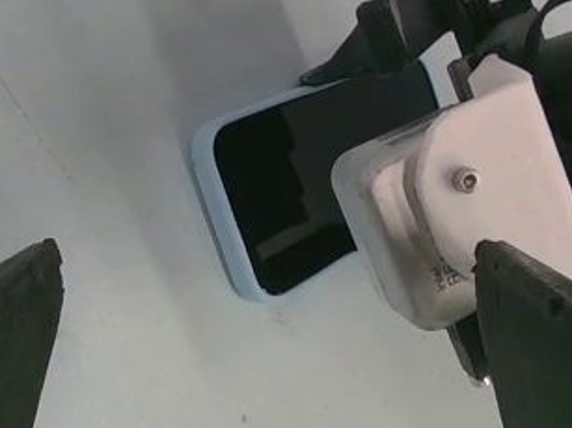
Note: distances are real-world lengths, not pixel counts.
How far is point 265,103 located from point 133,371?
116 millimetres

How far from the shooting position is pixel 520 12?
0.25m

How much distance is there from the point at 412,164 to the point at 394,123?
0.20 metres

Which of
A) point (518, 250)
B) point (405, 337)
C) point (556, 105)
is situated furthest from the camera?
point (405, 337)

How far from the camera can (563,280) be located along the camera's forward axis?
12.8 centimetres

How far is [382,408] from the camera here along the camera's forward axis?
13.11 inches

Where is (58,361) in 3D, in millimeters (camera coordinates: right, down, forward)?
(-73, 47, 234)

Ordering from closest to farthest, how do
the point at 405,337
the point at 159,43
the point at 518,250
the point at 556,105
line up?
the point at 518,250
the point at 556,105
the point at 159,43
the point at 405,337

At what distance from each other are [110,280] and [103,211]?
24mm

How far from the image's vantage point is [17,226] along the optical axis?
0.23 metres

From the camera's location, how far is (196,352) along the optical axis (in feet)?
0.88

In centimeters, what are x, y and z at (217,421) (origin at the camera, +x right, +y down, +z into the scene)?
(-2.5, 7.6, 27.3)

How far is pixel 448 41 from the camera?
0.40 meters

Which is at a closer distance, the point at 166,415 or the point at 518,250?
the point at 518,250

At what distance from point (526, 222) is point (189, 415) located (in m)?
0.15

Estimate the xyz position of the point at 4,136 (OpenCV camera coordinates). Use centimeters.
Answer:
(-8.9, -2.5, 22.9)

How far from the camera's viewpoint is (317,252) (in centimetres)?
30.6

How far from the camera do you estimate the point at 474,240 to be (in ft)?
0.52

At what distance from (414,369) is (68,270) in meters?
0.18

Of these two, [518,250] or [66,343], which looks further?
[66,343]

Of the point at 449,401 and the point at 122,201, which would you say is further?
the point at 449,401

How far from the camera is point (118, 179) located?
0.834 feet

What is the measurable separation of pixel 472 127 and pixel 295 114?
153mm
